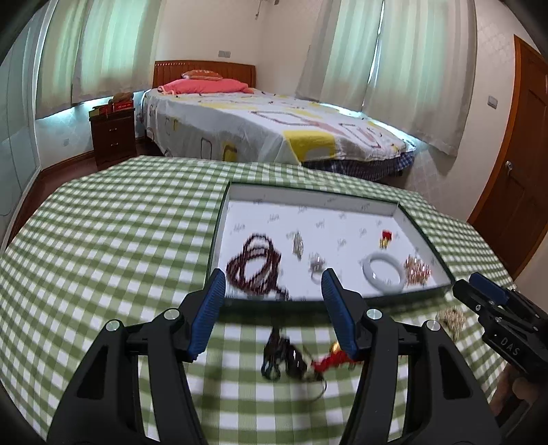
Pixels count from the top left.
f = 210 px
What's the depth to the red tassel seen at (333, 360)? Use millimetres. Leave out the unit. 152
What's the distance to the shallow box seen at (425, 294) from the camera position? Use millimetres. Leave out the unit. 208
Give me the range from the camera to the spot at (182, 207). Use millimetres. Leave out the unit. 311
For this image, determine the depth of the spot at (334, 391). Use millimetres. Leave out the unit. 134
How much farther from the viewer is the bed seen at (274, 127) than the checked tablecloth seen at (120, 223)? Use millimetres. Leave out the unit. 299
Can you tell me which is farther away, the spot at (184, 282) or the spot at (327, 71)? spot at (327, 71)
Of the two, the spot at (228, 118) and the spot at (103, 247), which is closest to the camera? spot at (103, 247)
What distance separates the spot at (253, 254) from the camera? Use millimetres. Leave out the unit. 254
